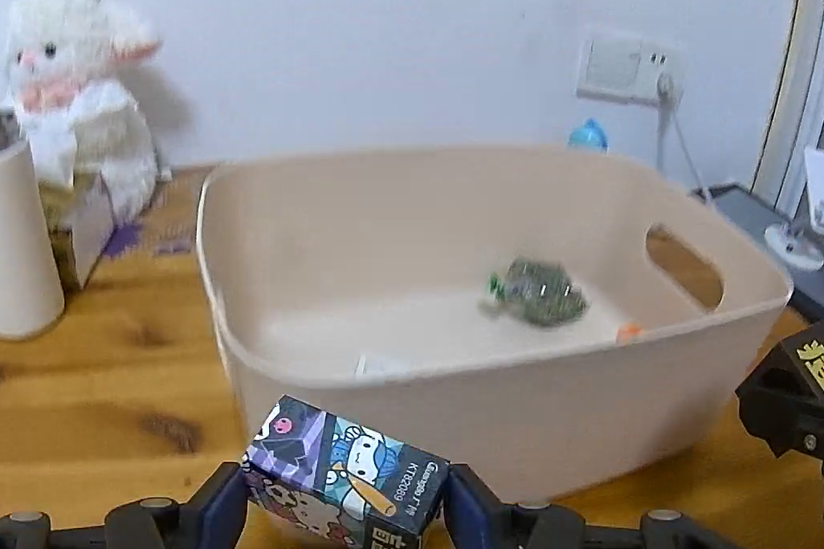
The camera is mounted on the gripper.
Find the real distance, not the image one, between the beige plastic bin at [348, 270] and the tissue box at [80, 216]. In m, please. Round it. 0.22 m
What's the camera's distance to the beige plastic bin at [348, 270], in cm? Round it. 39 cm
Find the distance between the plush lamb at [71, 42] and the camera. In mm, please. 429 mm
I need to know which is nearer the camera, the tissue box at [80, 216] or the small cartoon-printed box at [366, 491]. the small cartoon-printed box
